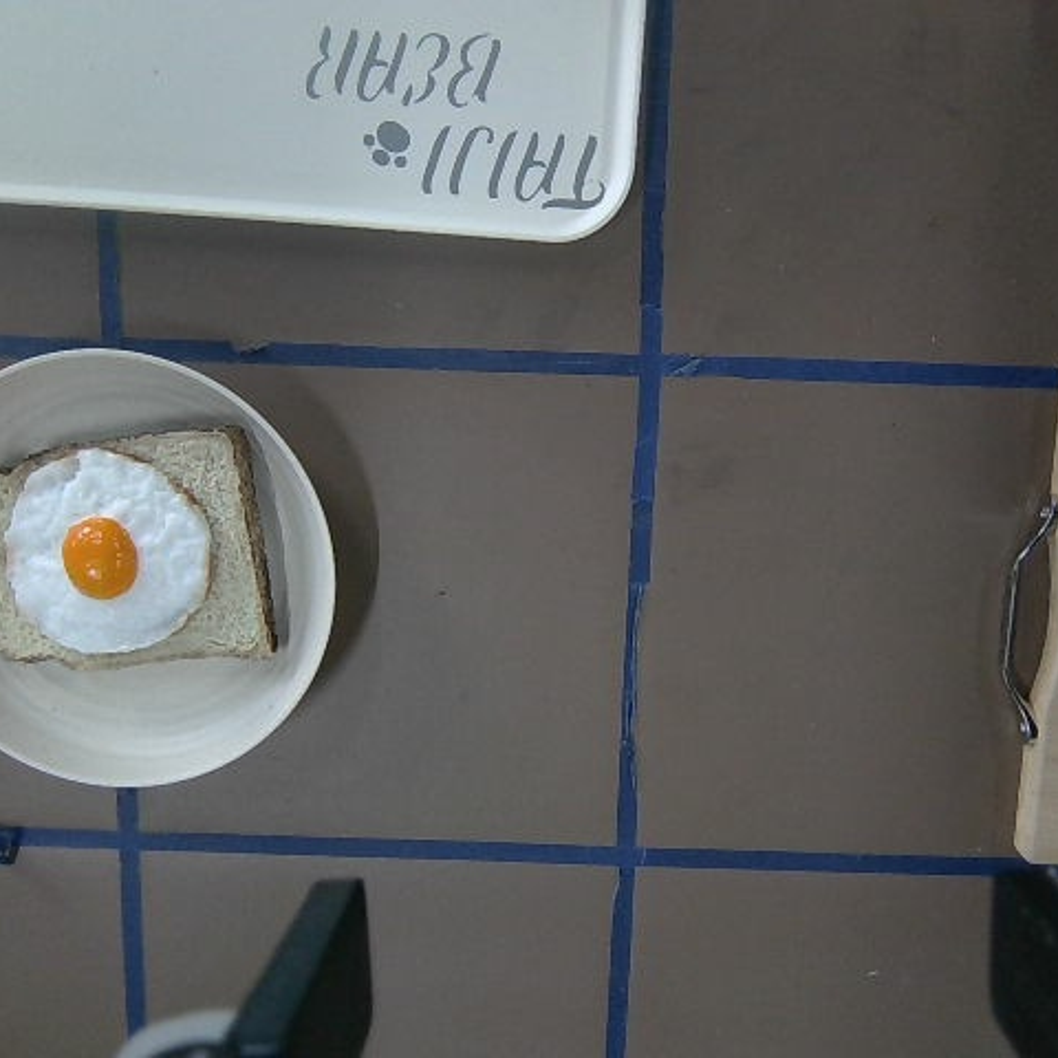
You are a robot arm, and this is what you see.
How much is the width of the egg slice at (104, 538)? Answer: Looks like 9.2 centimeters.
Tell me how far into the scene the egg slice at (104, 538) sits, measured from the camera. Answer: Looks like 44.8 centimeters.
